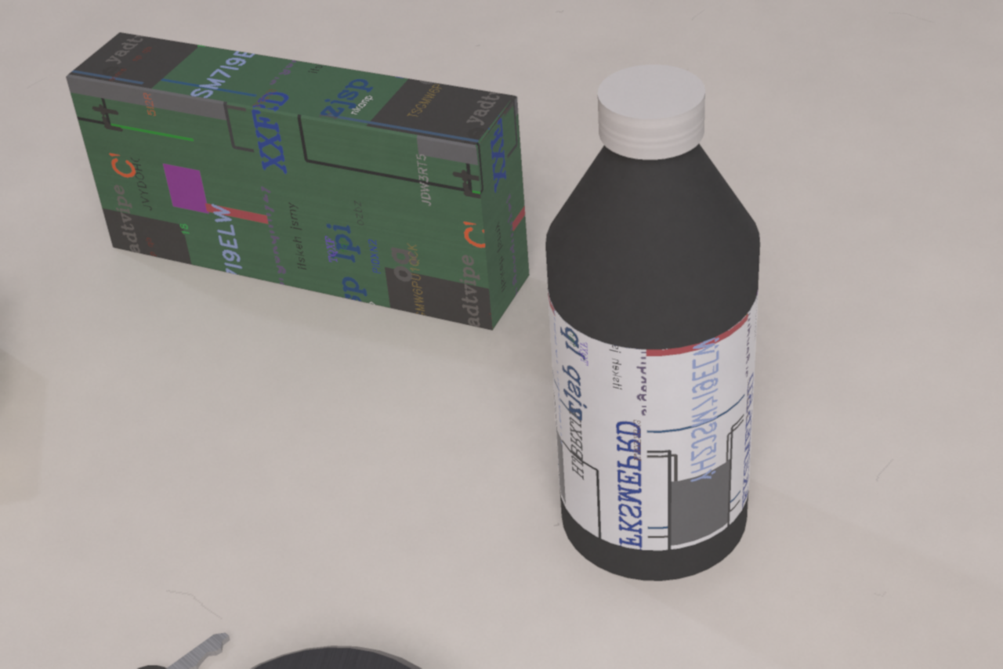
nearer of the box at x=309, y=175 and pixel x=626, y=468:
pixel x=626, y=468
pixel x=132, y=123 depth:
63.1 cm
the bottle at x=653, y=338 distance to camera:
44.8 cm
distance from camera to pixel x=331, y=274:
63.8 cm
